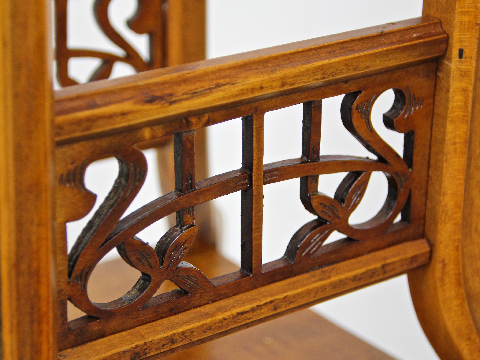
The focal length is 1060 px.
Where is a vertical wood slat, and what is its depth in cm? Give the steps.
Position in the image: (252, 193)
Opposite edges: (251, 273), (255, 114)
Size in the image = √((255 - 251)² + (273 - 114)²) = 159 px
Physical size ≈ 9.8 cm
Distance = focal length × physical size / size in the image = 1060 × 9.8 / 159 = 65.3 cm
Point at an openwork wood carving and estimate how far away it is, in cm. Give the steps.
Position in the image: (251, 189)
Opposite edges: (62, 268), (428, 136)
Size in the image = √((428 - 62)² + (268 - 136)²) = 389 px
Physical size ≈ 23.7 cm
Distance = focal length × physical size / size in the image = 1060 × 23.7 / 389 = 64.6 cm
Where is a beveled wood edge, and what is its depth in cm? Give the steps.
Position in the image: (242, 79)
Opposite edges: (56, 119), (445, 34)
Size in the image = √((445 - 56)² + (119 - 34)²) = 398 px
Physical size ≈ 22.7 cm
Distance = focal length × physical size / size in the image = 1060 × 22.7 / 398 = 60.5 cm
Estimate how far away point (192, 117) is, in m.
0.603
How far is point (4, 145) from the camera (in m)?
0.529
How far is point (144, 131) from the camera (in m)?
0.591
